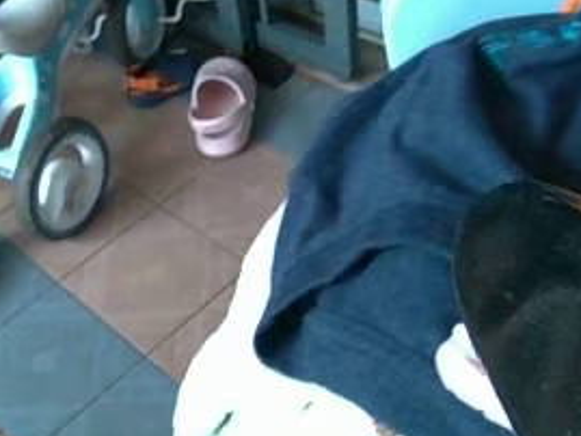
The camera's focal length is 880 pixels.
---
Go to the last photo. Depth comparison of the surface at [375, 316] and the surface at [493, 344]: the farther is the surface at [375, 316].
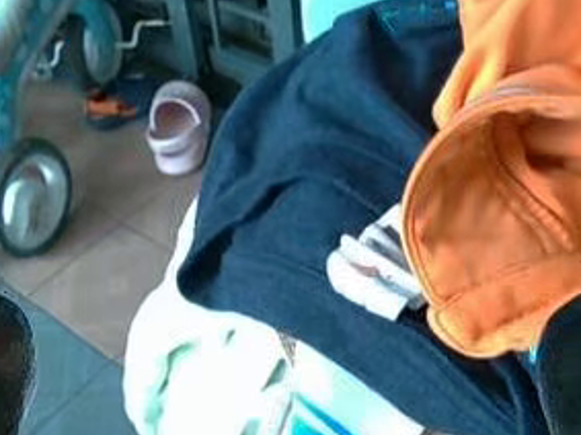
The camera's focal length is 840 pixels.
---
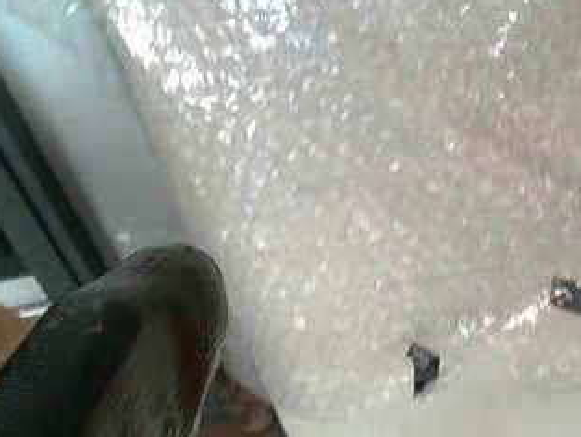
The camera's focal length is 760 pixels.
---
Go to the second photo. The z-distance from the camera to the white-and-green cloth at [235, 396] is 307 mm.
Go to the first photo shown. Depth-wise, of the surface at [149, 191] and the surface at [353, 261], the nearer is the surface at [353, 261].
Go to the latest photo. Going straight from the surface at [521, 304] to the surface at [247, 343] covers 158 mm.
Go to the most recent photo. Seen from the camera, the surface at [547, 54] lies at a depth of 305 mm.
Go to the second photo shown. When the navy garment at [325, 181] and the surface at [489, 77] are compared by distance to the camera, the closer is the surface at [489, 77].
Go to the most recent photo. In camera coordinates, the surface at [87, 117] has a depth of 938 mm.
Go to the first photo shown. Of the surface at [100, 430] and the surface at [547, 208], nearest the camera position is the surface at [547, 208].
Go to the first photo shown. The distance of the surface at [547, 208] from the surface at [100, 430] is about 955 mm.
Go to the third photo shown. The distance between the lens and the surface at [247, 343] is 438 mm.
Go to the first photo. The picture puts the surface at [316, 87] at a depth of 1306 mm.
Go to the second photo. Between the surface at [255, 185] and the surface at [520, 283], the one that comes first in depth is the surface at [520, 283].
